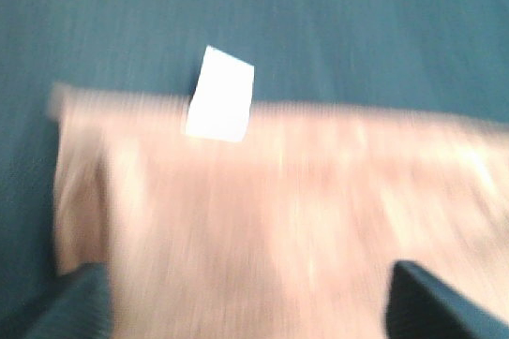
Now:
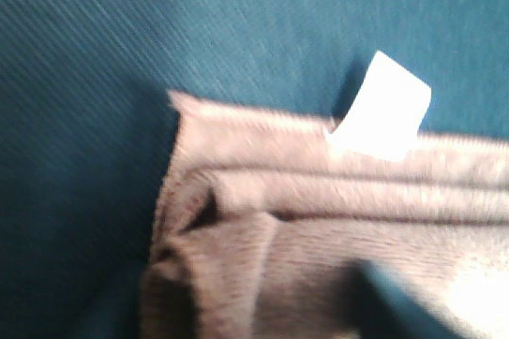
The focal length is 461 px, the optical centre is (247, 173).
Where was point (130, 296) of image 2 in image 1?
on the gripper
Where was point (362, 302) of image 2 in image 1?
on the gripper
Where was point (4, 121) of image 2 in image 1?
out of view
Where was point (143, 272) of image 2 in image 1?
on the gripper
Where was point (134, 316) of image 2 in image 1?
on the gripper
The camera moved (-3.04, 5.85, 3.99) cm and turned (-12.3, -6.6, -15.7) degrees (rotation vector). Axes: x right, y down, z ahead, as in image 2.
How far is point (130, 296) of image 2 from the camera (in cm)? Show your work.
In image 1: it moves with the camera, so can't triangulate
Estimated depth: about 9.8 cm
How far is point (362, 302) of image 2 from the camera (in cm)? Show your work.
In image 1: it moves with the camera, so can't triangulate
Estimated depth: about 10.4 cm
